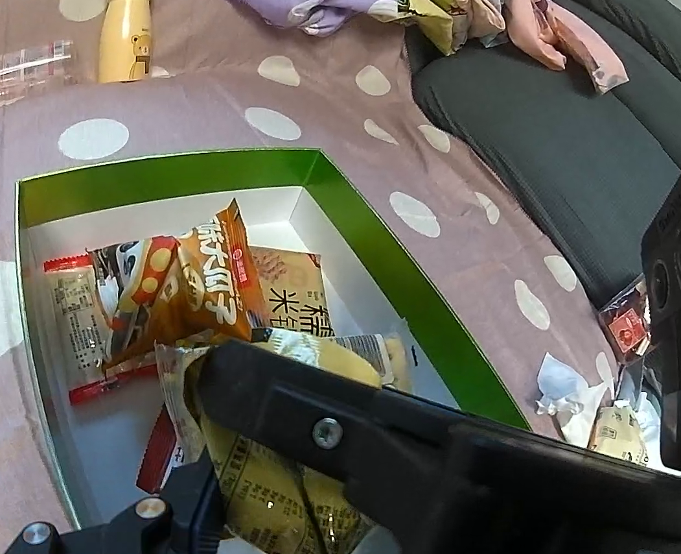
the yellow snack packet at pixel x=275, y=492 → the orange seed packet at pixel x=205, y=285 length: 107 millimetres
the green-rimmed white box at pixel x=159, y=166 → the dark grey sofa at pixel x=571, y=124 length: 684 millimetres
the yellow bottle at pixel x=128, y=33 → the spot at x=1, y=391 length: 414 millimetres
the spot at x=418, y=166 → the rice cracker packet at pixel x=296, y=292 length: 376 millimetres
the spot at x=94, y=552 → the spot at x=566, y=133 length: 776 millimetres
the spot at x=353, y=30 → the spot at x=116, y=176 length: 549 millimetres
